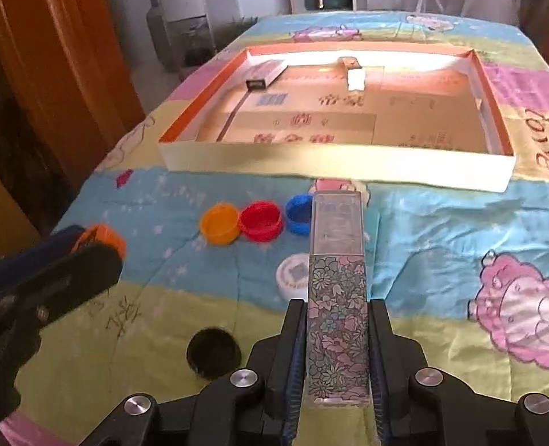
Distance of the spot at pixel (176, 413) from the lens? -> 7.5 centimeters
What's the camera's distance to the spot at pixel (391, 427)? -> 6.6 centimeters
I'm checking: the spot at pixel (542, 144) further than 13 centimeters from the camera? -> yes
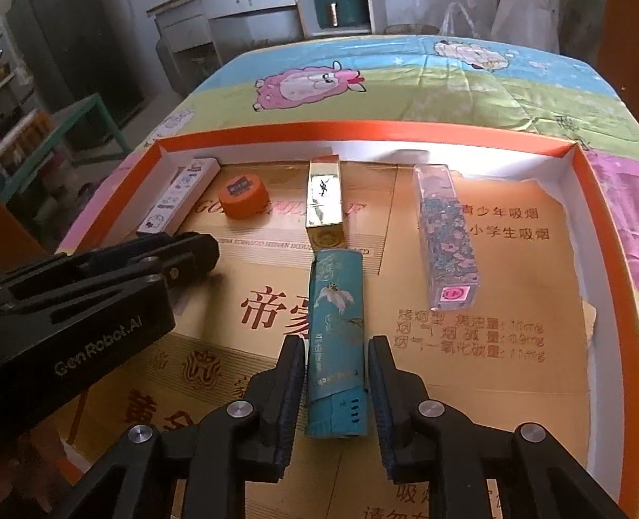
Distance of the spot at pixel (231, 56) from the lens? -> 156.9 centimeters
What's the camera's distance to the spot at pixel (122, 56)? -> 191.7 centimeters
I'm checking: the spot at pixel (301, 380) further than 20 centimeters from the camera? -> no
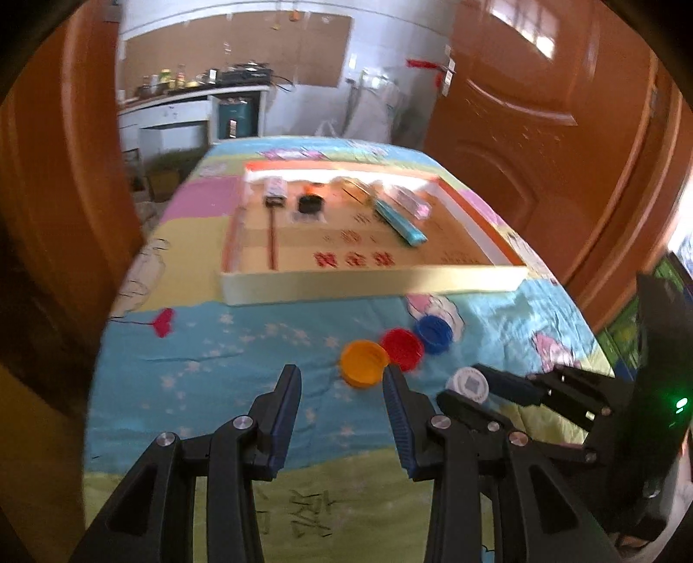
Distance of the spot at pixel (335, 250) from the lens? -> 24.5 centimeters
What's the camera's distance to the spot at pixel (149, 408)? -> 12.2 centimeters
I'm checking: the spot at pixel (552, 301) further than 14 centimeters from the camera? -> yes
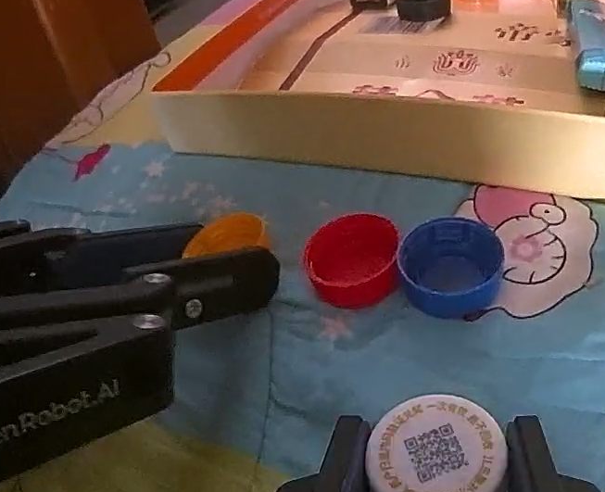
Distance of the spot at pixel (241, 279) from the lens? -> 16.4 centimeters
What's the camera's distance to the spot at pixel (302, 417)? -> 14.8 centimeters
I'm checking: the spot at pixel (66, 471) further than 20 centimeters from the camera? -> no
